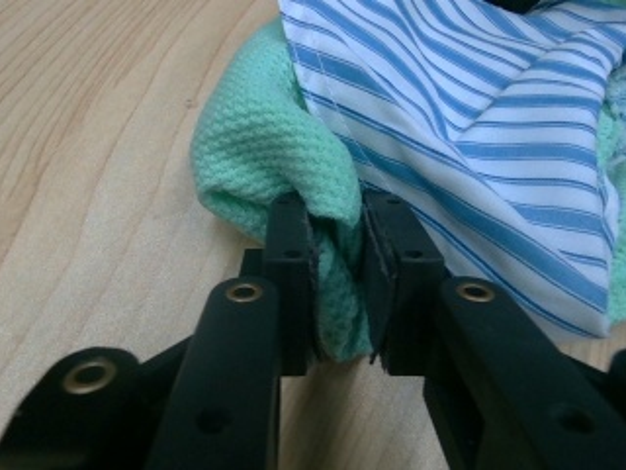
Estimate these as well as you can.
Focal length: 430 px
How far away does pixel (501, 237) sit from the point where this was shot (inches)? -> 3.7 inches
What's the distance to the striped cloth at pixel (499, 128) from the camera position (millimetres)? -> 123 millimetres
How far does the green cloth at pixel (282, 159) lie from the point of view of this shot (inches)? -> 3.6 inches
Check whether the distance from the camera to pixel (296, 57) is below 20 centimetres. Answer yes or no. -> yes
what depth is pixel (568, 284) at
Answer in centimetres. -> 9.1 centimetres
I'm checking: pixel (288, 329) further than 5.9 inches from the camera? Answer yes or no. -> no
